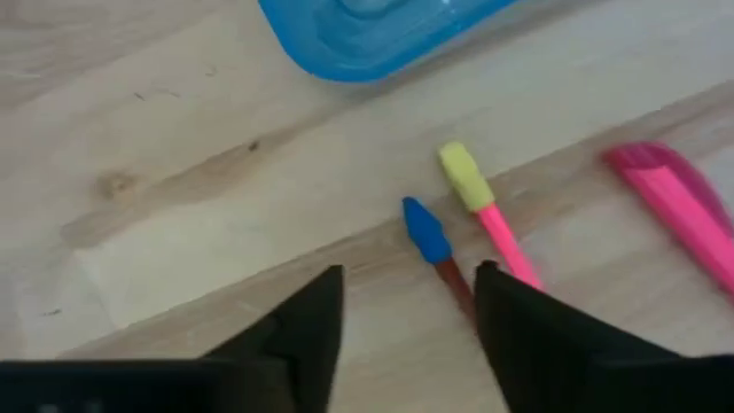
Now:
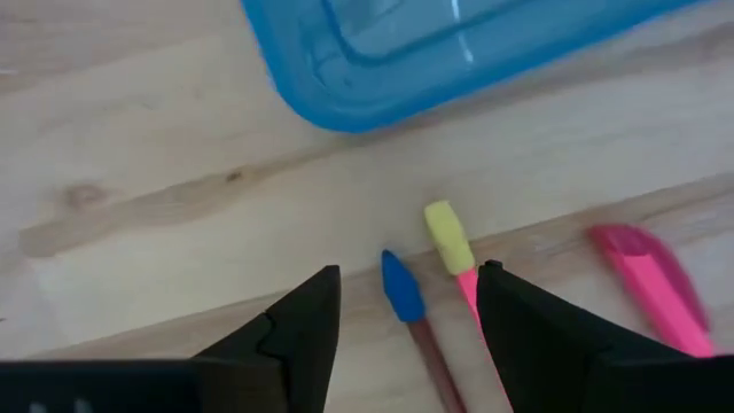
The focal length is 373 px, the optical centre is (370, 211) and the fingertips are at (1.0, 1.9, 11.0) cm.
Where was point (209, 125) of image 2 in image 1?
[227, 100]
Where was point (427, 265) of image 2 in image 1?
[448, 205]
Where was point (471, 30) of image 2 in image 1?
out of view
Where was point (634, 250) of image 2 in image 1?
[654, 169]
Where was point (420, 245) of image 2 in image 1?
[439, 187]
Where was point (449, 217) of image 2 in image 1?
[464, 158]
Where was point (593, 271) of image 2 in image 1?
[613, 194]
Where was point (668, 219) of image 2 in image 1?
[682, 133]
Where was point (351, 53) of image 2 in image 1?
[350, 11]
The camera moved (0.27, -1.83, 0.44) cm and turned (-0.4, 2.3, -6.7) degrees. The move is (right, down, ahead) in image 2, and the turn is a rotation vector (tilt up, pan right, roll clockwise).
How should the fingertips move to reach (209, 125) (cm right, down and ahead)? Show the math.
In image 1: (227, 100)
Lens distortion: small
Without the rotation = (227, 100) rotated by (0.4, -2.3, 6.7) degrees = (224, 78)
Parallax in y = 78 - 125 = -47 px
Pixels from centre = 78 - 211 = -133 px
Depth = (focal length * move down - pixels from centre * move ahead) / parallax = (373 * (-1.83) - (-133) * 0.44) / (-47) = (-682.59 - (-58.52)) / (-47) = -624.07 / (-47) = 13.3 cm
Right of the camera = (x - centre x) * depth / focal length = (209 - 370) * 13.3 / 373 = -5.7 cm
Down from the camera = (y - centre y) * depth / focal length = (125 - 211) * 13.3 / 373 = -3.1 cm
Offset = (right, down, depth) - fingertips = (-5.7, -3.1, 13.3) - (1.0, 1.9, 11.0) = (-6.7, -5.0, 2.3) cm
Would closing now pinch that exact spot? no
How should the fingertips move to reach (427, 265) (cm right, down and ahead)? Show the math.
In image 1: (448, 205)
Lens distortion: small
Without the rotation = (448, 205) rotated by (0.4, -2.3, 6.7) degrees = (433, 211)
Parallax in y = 211 - 265 = -54 px
Pixels from centre = 211 - 211 = 0 px
Depth = (focal length * move down - pixels from centre * move ahead) / parallax = (373 * (-1.83) - 0 * 0.44) / (-54) = (-682.59 - 0) / (-54) = -682.59 / (-54) = 12.6 cm
Right of the camera = (x - centre x) * depth / focal length = (427 - 370) * 12.6 / 373 = 1.9 cm
Down from the camera = (y - centre y) * depth / focal length = (265 - 211) * 12.6 / 373 = 1.8 cm
Offset = (right, down, depth) - fingertips = (1.9, 1.8, 12.6) - (1.0, 1.9, 11.0) = (0.9, -0.1, 1.6) cm
Would closing now pinch that exact spot? no
